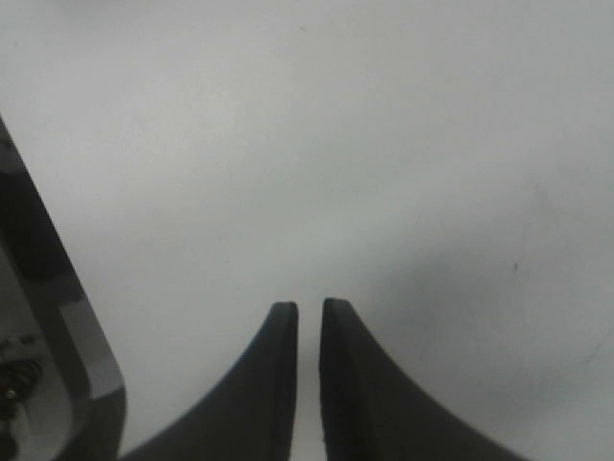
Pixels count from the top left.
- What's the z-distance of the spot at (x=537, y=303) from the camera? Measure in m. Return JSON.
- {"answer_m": 0.238}
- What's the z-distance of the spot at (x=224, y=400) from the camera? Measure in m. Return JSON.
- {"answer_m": 0.074}
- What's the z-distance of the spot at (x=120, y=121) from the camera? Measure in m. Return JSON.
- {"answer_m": 0.234}
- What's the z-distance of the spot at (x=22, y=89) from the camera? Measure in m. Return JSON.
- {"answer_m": 0.233}
